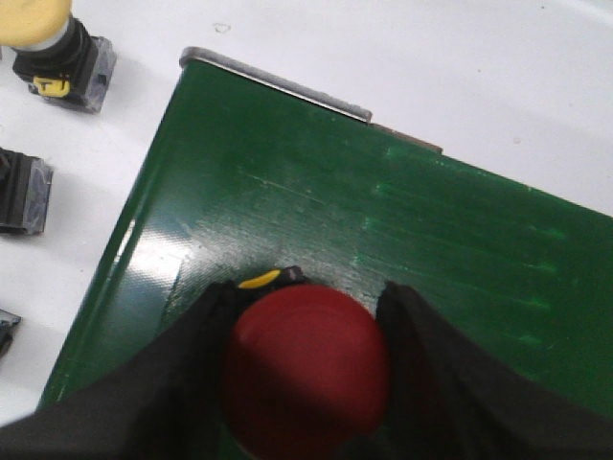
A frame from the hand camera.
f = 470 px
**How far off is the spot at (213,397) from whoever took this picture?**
4.0 inches.

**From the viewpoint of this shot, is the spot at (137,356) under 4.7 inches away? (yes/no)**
Yes.

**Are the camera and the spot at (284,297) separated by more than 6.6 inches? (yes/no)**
No.

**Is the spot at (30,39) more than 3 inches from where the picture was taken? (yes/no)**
Yes.

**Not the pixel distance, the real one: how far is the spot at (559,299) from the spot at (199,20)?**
8.9 inches.

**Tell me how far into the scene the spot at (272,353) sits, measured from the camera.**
4.1 inches.

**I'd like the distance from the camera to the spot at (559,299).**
7.4 inches.

